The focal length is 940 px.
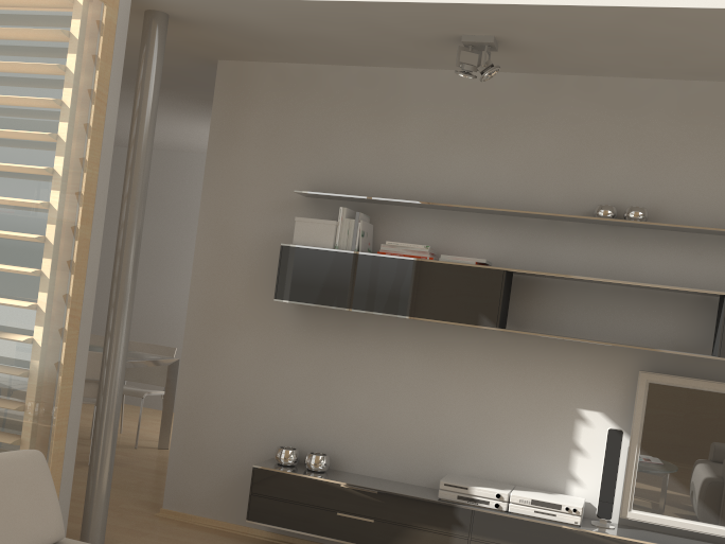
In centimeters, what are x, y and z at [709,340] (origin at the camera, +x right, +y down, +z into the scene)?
(170, 34, 471)

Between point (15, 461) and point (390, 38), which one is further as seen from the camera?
point (390, 38)

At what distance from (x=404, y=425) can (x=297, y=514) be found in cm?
75

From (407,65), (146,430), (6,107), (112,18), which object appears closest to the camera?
(6,107)

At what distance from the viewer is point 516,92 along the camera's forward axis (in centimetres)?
504

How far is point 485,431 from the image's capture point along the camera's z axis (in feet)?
16.3

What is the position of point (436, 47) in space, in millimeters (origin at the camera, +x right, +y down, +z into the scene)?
(361, -1109, 4729)

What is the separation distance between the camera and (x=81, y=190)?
4206 millimetres

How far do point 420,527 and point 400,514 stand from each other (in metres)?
0.12

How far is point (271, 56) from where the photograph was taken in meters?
5.29

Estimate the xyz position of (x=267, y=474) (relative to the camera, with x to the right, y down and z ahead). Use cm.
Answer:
(-51, 108, 496)

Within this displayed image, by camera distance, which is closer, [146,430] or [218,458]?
[218,458]

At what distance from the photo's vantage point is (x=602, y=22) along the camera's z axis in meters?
4.07

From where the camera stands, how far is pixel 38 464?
272 centimetres

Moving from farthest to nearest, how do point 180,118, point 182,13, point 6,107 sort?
point 180,118 > point 182,13 > point 6,107

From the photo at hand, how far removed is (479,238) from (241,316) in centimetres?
143

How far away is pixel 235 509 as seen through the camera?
17.5 ft

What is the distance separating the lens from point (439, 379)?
16.6ft

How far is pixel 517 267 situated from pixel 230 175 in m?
1.73

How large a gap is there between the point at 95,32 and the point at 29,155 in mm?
721

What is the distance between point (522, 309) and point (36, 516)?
2977mm

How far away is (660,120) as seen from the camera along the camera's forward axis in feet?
15.9

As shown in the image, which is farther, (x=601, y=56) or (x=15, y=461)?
(x=601, y=56)
